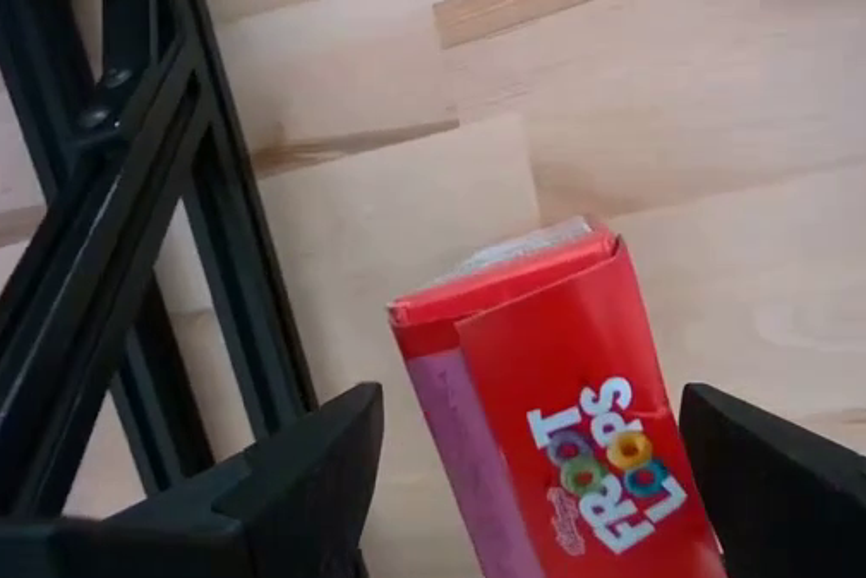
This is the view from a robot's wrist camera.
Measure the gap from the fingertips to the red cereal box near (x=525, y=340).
About 2 cm.
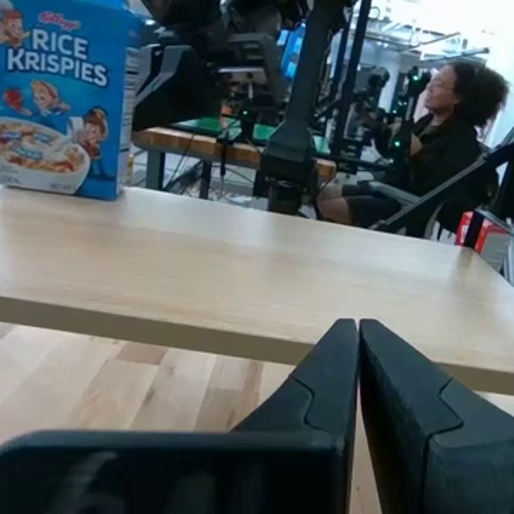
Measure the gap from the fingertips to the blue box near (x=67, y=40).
About 27 cm.
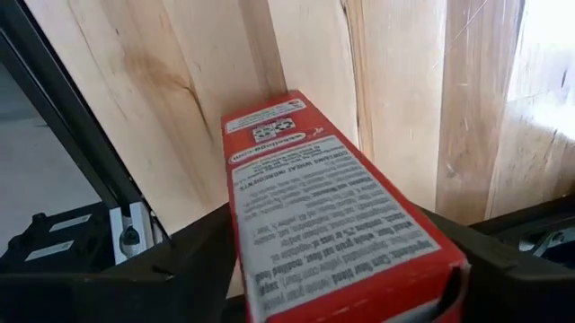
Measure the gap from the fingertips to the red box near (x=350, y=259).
About 5 cm.
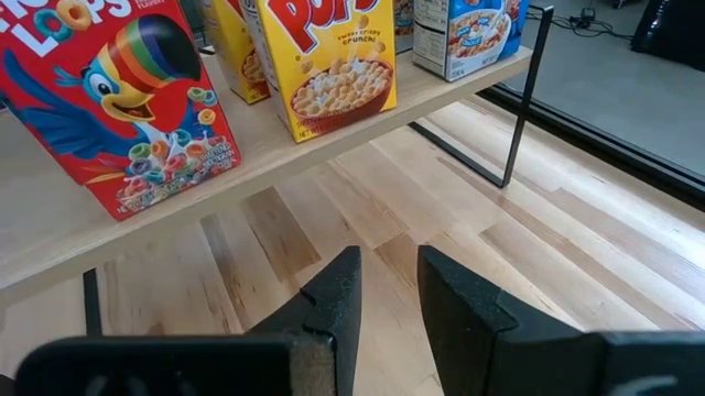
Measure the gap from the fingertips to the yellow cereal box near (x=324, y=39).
About 13 cm.
